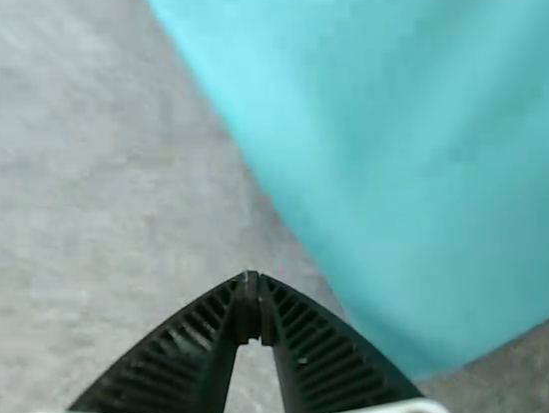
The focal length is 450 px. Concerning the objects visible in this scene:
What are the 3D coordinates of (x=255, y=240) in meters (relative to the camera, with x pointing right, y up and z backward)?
(-0.006, -0.011, -0.150)

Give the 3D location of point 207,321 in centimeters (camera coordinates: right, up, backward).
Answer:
(-1.6, -2.7, -10.6)

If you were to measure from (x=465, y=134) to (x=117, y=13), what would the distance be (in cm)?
11.5

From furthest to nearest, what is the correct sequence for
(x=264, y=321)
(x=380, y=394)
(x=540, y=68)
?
1. (x=540, y=68)
2. (x=264, y=321)
3. (x=380, y=394)

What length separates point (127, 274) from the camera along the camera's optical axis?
0.15 meters

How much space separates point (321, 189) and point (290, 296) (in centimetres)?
4.4

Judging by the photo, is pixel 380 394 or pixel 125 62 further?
pixel 125 62

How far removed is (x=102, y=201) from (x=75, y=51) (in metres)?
0.05

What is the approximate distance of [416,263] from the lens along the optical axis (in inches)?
5.66

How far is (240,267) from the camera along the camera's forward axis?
152mm

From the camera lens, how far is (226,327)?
10.4 cm

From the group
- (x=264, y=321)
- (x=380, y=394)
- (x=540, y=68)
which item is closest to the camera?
(x=380, y=394)

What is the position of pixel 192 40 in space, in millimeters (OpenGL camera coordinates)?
(-26, 51, -141)

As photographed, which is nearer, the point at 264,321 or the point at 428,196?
the point at 264,321

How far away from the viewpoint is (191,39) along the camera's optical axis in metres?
0.14

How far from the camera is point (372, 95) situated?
141 millimetres

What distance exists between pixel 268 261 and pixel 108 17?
0.09m

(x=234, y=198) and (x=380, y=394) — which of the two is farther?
(x=234, y=198)

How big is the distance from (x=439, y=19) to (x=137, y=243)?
0.389 feet

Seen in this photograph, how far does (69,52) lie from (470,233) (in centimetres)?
13.9

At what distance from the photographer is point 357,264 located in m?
0.15

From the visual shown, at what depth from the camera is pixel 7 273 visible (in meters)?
0.15

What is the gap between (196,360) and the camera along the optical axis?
93 mm
